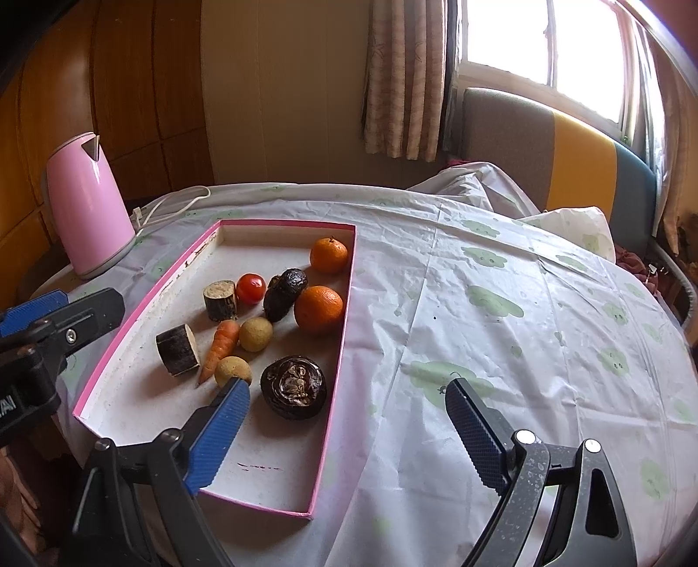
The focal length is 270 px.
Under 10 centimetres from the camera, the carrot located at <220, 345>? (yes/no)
no

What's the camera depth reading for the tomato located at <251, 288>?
Approximately 23.1 centimetres.

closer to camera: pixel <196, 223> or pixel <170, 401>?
Pixel <170, 401> sits closer.

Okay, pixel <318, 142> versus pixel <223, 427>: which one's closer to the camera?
Going with pixel <223, 427>.

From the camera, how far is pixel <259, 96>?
Estimated at 109.3 centimetres.

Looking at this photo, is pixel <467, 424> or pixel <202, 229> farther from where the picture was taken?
I think pixel <202, 229>.

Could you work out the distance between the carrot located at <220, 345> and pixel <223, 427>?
~11.8 centimetres

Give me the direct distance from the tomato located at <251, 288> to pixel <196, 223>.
Estimated: 26.2 centimetres.

